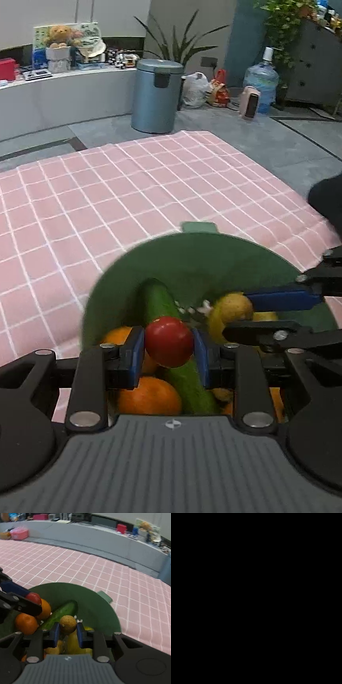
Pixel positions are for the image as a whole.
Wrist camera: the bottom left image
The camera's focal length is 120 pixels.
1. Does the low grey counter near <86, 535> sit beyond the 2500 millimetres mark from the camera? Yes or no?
no
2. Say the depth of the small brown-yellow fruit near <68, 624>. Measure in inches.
The small brown-yellow fruit near <68, 624> sits about 5.5 inches away.
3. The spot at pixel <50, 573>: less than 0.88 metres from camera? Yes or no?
yes
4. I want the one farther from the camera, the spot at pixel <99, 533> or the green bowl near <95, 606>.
The spot at pixel <99, 533> is the farther one.
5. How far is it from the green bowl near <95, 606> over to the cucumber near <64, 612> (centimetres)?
Around 6.2 centimetres.
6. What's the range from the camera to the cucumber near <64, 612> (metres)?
I'd say 0.218 metres.
